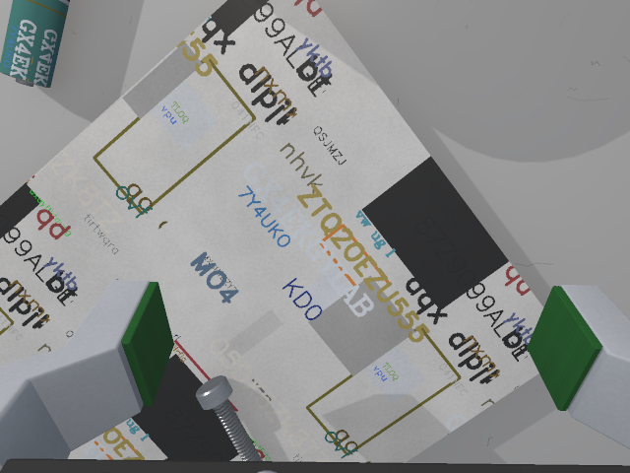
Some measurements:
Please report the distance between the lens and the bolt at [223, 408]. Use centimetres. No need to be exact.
15

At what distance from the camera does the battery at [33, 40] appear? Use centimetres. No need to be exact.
13

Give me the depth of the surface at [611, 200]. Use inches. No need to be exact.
6

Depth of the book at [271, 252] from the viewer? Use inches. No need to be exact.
6

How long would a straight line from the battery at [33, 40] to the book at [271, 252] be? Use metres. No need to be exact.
0.10

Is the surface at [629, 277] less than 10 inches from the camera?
Yep

